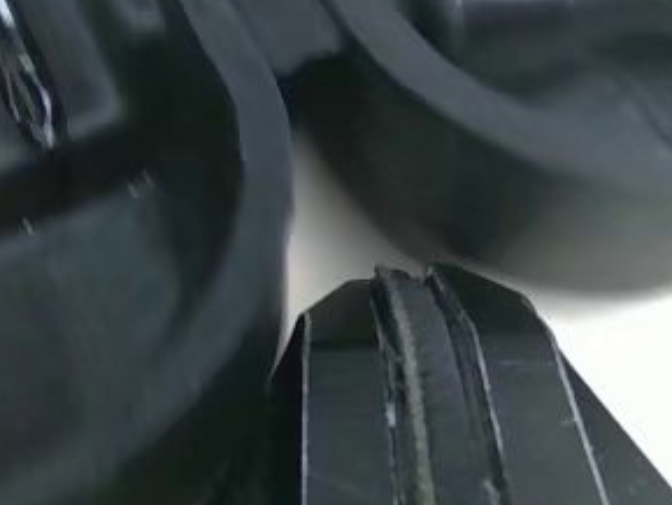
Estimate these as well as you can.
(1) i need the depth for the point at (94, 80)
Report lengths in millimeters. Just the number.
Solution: 104
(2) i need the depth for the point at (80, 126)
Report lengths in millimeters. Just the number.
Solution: 102
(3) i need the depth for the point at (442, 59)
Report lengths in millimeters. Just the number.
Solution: 91
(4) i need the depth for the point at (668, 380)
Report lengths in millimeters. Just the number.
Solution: 100
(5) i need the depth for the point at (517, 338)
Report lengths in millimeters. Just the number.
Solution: 76
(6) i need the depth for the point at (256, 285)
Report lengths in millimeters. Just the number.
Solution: 69
